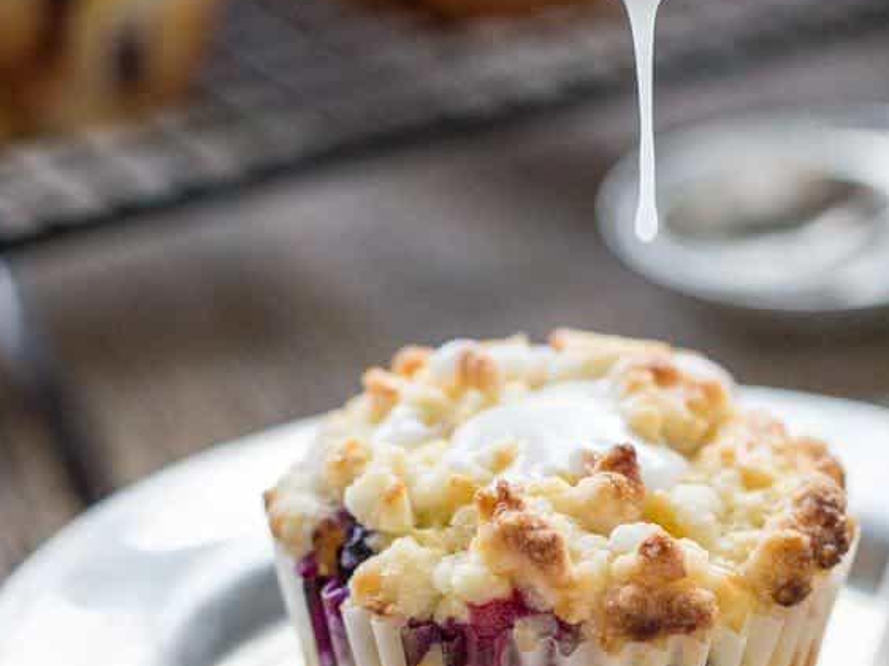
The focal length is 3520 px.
Can u tell how long the crumble topping @ [563, 492] is
Tell me briefly.
Probably 7.0 centimeters.
